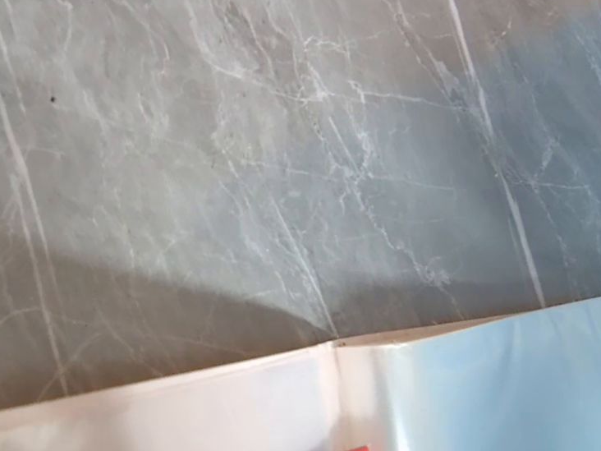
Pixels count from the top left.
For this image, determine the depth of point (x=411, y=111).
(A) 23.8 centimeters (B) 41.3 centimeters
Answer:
(A) 23.8 centimeters
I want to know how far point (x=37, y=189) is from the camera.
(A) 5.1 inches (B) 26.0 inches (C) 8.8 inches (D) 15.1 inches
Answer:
(A) 5.1 inches
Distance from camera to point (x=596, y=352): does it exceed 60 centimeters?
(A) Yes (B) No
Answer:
(B) No
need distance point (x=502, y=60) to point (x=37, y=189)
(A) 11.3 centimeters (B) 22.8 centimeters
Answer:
(B) 22.8 centimeters
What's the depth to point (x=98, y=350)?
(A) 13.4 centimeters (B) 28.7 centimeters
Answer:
(A) 13.4 centimeters
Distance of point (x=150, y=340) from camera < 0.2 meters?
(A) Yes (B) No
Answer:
(A) Yes
